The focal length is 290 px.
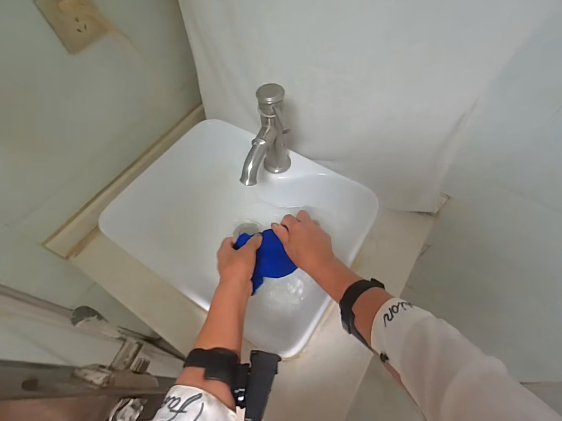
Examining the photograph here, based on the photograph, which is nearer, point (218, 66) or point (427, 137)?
point (427, 137)

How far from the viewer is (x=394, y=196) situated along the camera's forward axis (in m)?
0.696

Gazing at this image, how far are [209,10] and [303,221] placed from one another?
1.620 feet

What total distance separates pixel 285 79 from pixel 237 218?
32.2 centimetres

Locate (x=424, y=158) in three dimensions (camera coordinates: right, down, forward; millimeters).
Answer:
(285, -103, 585)

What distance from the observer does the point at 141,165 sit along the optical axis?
2.406ft

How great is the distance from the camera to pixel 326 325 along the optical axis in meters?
0.583

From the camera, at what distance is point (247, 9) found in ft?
1.791

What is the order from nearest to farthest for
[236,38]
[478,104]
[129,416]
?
[129,416]
[478,104]
[236,38]

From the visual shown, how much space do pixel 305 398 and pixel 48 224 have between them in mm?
637

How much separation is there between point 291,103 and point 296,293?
41.5 cm

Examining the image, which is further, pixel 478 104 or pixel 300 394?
pixel 300 394

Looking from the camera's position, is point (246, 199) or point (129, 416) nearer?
point (129, 416)

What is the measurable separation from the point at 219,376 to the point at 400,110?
20.55 inches

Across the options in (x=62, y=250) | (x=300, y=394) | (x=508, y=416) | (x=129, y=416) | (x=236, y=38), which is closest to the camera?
(x=508, y=416)

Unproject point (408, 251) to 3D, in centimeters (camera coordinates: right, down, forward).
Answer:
(28.8, 9.2, 66.2)

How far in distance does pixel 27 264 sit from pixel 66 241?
0.086 metres

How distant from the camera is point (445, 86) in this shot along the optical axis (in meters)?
0.477

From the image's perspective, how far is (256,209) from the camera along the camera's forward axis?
695mm

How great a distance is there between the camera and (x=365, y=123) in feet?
1.963

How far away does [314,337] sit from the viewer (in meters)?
0.574

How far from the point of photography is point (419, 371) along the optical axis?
29.8cm

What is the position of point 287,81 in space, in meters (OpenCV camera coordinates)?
(0.013, -0.275, 0.627)
